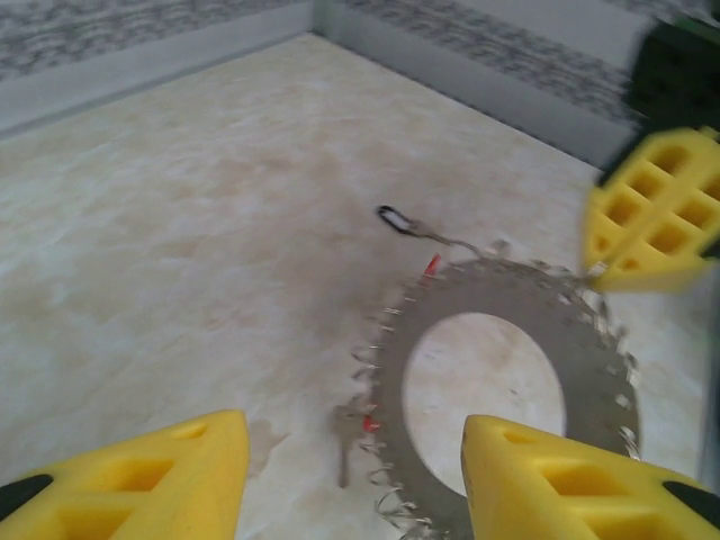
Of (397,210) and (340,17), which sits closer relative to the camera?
(397,210)

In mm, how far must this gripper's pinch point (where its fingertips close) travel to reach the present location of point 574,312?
130

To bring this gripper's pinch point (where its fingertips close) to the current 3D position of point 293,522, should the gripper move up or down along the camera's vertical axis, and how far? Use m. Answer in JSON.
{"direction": "down", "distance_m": 0.120}

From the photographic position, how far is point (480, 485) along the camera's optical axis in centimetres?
8.3

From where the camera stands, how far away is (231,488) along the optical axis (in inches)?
3.32

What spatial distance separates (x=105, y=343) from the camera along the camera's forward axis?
0.331 meters

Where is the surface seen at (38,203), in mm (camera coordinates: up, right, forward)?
(66, -295, 412)

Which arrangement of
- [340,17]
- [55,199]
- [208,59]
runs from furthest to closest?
1. [340,17]
2. [208,59]
3. [55,199]

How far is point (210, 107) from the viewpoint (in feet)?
1.868

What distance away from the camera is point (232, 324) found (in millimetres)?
360

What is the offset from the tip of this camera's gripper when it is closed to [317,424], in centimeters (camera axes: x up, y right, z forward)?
(-7.4, -2.6, 22.3)

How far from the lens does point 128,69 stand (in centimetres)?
57.5

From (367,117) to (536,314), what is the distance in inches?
18.99

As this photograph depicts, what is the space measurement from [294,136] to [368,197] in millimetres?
137

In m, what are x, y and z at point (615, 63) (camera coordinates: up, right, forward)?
(0.294, 0.368, 0.612)

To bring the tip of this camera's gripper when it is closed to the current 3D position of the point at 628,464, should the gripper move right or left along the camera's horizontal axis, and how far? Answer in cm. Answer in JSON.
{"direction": "right", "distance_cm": 4.3}

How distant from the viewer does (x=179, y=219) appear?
1.404 ft

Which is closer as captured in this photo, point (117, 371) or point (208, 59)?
point (117, 371)

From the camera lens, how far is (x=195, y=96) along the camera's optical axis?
1.902 feet

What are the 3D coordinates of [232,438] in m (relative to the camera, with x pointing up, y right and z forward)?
(-0.031, -0.023, 0.084)

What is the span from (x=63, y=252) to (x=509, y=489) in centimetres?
41.9

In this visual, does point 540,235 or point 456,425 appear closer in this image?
point 456,425

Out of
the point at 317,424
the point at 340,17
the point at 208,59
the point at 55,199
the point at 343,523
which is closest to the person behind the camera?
the point at 343,523

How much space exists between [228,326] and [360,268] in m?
0.136

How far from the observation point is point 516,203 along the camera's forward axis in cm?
53.9

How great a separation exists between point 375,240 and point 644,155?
0.303 meters

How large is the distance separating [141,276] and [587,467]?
37.8 centimetres
